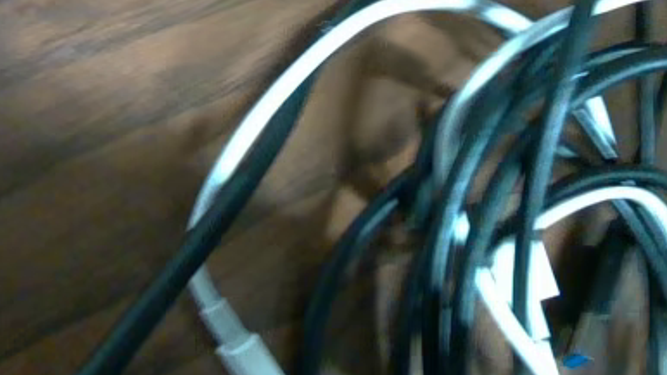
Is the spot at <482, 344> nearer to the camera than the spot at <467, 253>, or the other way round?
I'd say the spot at <467, 253>.
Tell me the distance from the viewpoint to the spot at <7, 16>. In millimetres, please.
Looks like 99 millimeters.
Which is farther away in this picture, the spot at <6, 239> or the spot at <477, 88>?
Probably the spot at <477, 88>.
